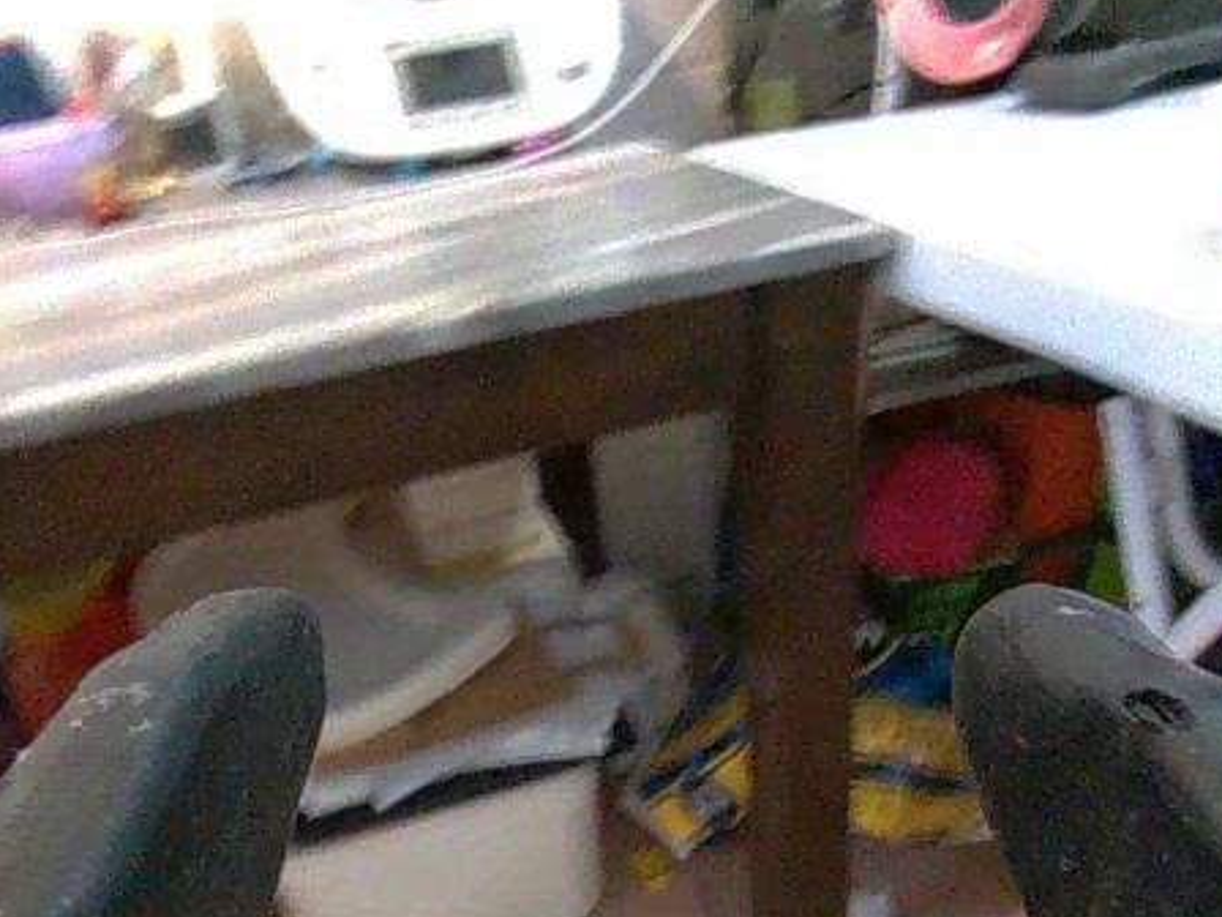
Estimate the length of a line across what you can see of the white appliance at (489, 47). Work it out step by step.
Real size ≈ 27.9 cm
Endpoints: (257, 47), (620, 47)
Apparent size = 620 - 257 = 363 px
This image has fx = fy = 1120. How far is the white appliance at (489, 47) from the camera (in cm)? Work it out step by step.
Depth = focal length · real size / apparent size = 1120 · 27.9 / 363 = 86.1 cm
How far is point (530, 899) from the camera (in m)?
1.055
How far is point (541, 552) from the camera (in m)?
1.140
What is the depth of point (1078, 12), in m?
0.918
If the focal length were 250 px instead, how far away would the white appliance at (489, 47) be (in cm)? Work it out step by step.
Depth = focal length · real size / apparent size = 250 · 27.9 / 363 = 19.2 cm
